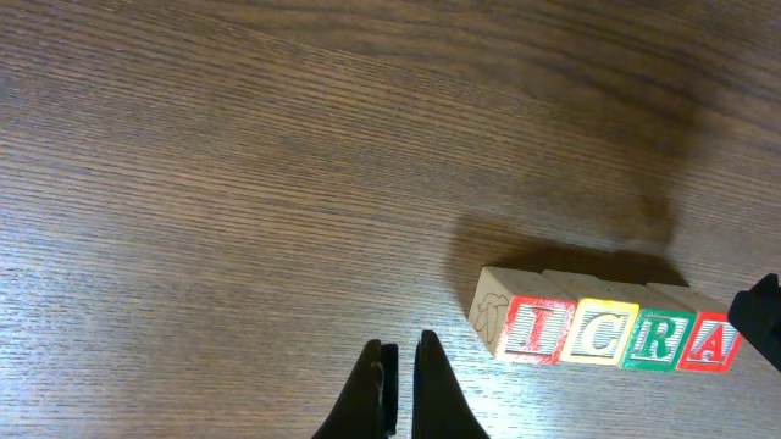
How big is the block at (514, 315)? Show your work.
Real span: about 4.1 cm
Edges: (472, 303), (568, 331)
Span in pixels = sqrt((568 - 472)^2 + (331 - 303)^2) = 100 px
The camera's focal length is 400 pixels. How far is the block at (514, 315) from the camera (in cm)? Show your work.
Distance = focal length * real span / span in pixels = 400 * 4.1 / 100 = 16.4 cm
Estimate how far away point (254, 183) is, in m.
0.15
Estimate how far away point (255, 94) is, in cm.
14.6
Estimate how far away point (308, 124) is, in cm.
15.2
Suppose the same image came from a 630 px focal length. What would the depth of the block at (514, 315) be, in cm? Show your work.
Distance = focal length * real span / span in pixels = 630 * 4.1 / 100 = 25.8 cm
